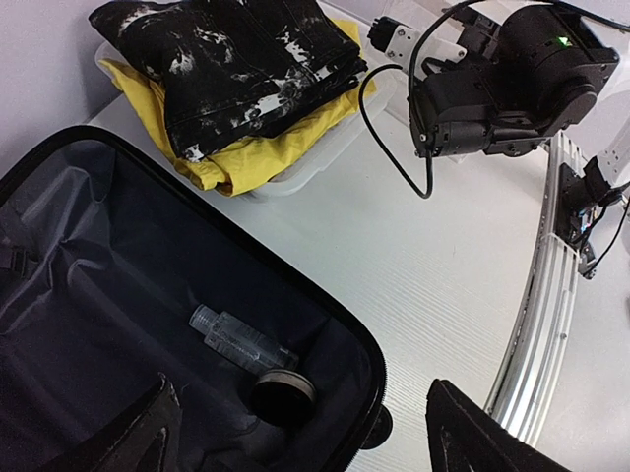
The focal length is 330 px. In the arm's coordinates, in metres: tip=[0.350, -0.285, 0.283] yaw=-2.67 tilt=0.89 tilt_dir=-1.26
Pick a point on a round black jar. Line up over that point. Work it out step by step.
Round black jar: at (283, 393)
Spot straight below the gripper: (257, 381)
Offset right in the picture ≈ 0.024 m
Offset up in the picture ≈ -0.010 m
Picture right, in the arm's axes = (cos(yaw), sin(yaw)) = (cos(-2.67), sin(-2.67)) = (-0.891, -0.454)
Picture up, in the arm's axes = (-sin(yaw), cos(yaw)) = (0.454, -0.891)
Move = offset right * picture right + offset up * picture up = 0.024 * (-0.891, -0.454) + (-0.010) * (0.454, -0.891) = (-0.026, -0.002) m
Goal = tip + move = (0.350, -0.285) + (-0.026, -0.002) = (0.324, -0.287) m
Distance to move = sqrt((-0.026)^2 + (-0.002)^2) = 0.026 m
Already lined up (within 0.02 m)? 0.026 >= 0.02, so no
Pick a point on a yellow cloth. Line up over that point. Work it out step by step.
Yellow cloth: at (266, 152)
Spot straight below the gripper: (257, 381)
Offset right in the picture ≈ -0.007 m, after correcting for the viewing angle (in raw pixels, the point is right of the landing spot)
Offset up in the picture ≈ 0.207 m
Picture right, in the arm's axes = (cos(yaw), sin(yaw)) = (cos(-2.67), sin(-2.67)) = (-0.891, -0.454)
Picture up, in the arm's axes = (-sin(yaw), cos(yaw)) = (0.454, -0.891)
Move = offset right * picture right + offset up * picture up = -0.007 * (-0.891, -0.454) + 0.207 * (0.454, -0.891) = (0.100, -0.181) m
Goal = tip + move = (0.350, -0.285) + (0.100, -0.181) = (0.450, -0.466) m
Distance to move = sqrt(0.100^2 + (-0.181)^2) = 0.207 m
Already lined up (within 0.02 m)? 0.207 >= 0.02, so no
